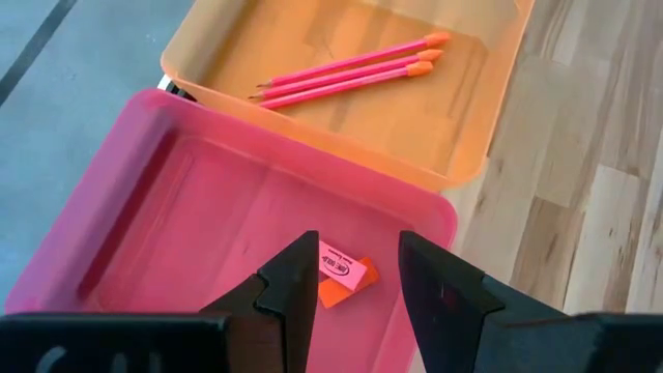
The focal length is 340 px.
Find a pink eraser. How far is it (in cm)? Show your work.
Location: (339, 265)
Edges: (330, 277), (344, 254)
Apparent size = sqrt((344 - 330)**2 + (277 - 254)**2) = 27 px
Physical size ~ 2.1 cm
Depth = focal length * physical size / apparent size = 340 * 2.1 / 27 = 26.4 cm
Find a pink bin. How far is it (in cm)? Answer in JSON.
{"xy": [203, 191], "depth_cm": 29.7}
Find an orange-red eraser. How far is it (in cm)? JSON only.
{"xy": [335, 293], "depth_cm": 26.2}
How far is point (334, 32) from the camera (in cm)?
33.1
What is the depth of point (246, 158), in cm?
30.3
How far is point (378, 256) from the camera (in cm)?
27.8
